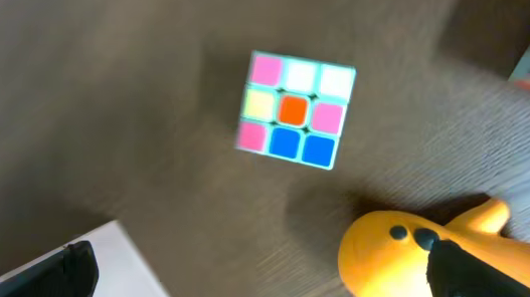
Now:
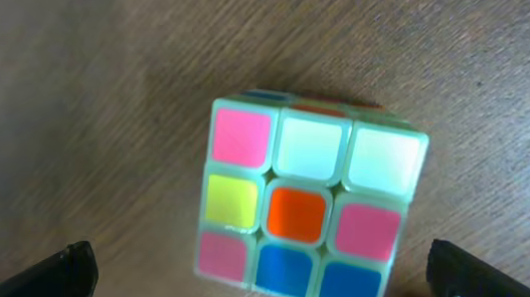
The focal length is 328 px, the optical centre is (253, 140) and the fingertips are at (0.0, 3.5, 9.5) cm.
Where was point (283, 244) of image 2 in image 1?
[285, 127]
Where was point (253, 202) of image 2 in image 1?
[271, 105]
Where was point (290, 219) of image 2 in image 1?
[289, 113]
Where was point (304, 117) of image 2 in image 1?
[297, 60]
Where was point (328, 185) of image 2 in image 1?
[309, 95]
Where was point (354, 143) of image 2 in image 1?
[321, 74]
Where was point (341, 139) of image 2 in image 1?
[315, 72]
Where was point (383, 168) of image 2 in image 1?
[335, 85]
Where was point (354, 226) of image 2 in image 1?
[321, 115]
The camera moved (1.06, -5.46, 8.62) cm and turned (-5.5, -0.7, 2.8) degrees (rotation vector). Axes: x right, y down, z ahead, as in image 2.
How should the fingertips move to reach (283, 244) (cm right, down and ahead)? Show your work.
In image 1: (285, 127)
Lens distortion: small
Without the rotation = (285, 127) rotated by (5.5, 0.7, -2.8) degrees = (288, 94)
Disparity in y = 94 - 244 = -150 px
Pixels from centre = 94 - 140 = -46 px
Depth = (focal length * move down - pixels from centre * move ahead) / disparity = (328 * (-5.46) - (-46) * 8.62) / (-150) = (-1790.88 - (-396.52)) / (-150) = -1394.36 / (-150) = 9.3 cm
Right of the camera = (x - centre x) * depth / focal length = (283 - 253) * 9.3 / 328 = 0.9 cm
Down from the camera = (y - centre y) * depth / focal length = (244 - 140) * 9.3 / 328 = 2.9 cm
Offset = (right, down, depth) - fingertips = (0.9, 2.9, 9.3) - (0.0, 3.5, 9.5) = (0.9, -0.6, -0.2) cm
Is that point where the fingertips would close? yes
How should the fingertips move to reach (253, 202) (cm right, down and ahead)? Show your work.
In image 1: (271, 105)
Lens distortion: small
Without the rotation = (271, 105) rotated by (5.5, 0.7, -2.8) degrees = (273, 72)
Disparity in y = 72 - 202 = -130 px
Pixels from centre = 72 - 140 = -68 px
Depth = (focal length * move down - pixels from centre * move ahead) / disparity = (328 * (-5.46) - (-68) * 8.62) / (-130) = (-1790.88 - (-586.16)) / (-130) = -1204.72 / (-130) = 9.3 cm
Right of the camera = (x - centre x) * depth / focal length = (253 - 253) * 9.3 / 328 = 0.0 cm
Down from the camera = (y - centre y) * depth / focal length = (202 - 140) * 9.3 / 328 = 1.8 cm
Offset = (right, down, depth) - fingertips = (0.0, 1.8, 9.3) - (0.0, 3.5, 9.5) = (0.0, -1.7, -0.2) cm
Is that point where the fingertips would close? maybe
